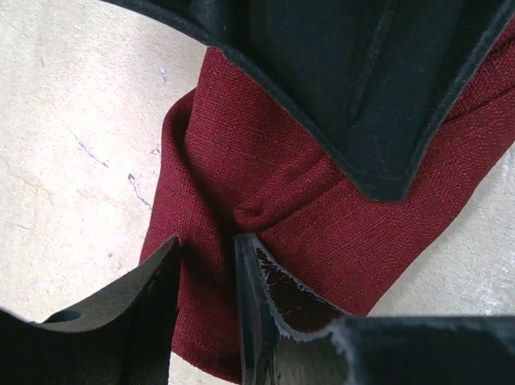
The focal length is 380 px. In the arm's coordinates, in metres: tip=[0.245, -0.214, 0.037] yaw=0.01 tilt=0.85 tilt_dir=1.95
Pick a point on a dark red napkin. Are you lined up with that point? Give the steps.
Dark red napkin: at (251, 180)
Going straight down, the gripper lands at: (213, 242)
Error right in the image ≈ 0.014 m
Error up in the image ≈ 0.024 m
Image right, in the arm's axes = (cos(yaw), sin(yaw)) = (cos(0.01), sin(0.01)) = (1.000, 0.010)
Image up, in the arm's axes = (-sin(yaw), cos(yaw)) = (-0.010, 1.000)
Move = error right · image right + error up · image up = 0.014 · (1.000, 0.010) + 0.024 · (-0.010, 1.000) = (0.014, 0.024) m
New position = tip + move = (0.245, -0.214) + (0.014, 0.024) = (0.259, -0.190) m
Length of the move = √(0.014² + 0.024²) = 0.028 m
Lined up (within 0.02 m)? 0.028 ≥ 0.02, so no
